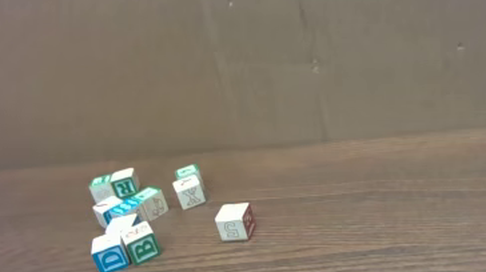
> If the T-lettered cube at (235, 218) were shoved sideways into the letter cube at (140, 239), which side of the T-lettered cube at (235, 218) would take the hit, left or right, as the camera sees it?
left
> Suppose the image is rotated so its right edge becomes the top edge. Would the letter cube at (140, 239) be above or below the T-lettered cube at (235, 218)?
below
